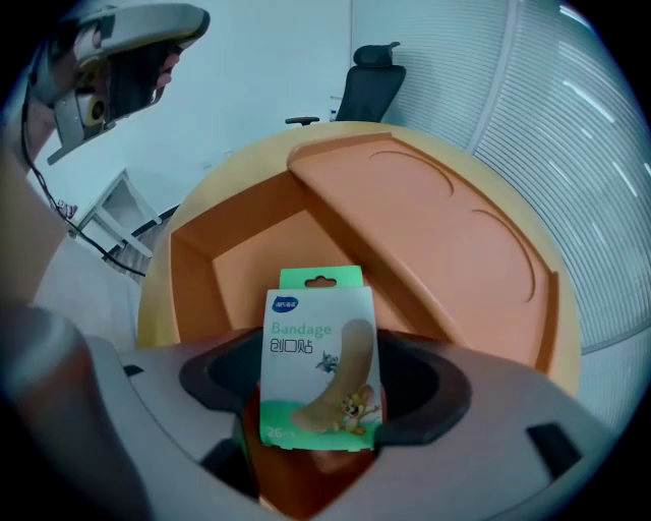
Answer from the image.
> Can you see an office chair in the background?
Yes, a dark one
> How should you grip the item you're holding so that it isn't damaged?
Gently by its sides, without crushing the cardboard
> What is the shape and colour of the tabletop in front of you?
Round and pale yellow
> Please tell me the depth of the orange rectangular plastic container @ (x=194, y=270) as seen from the camera. Use centimeters.
11.9
> Work out how far the surface at (x=279, y=208) is from the camera's viewpoint. Use centimeters.
15.7
> Distance of the surface at (x=334, y=247) from the lens? Use centimeters.
15.4
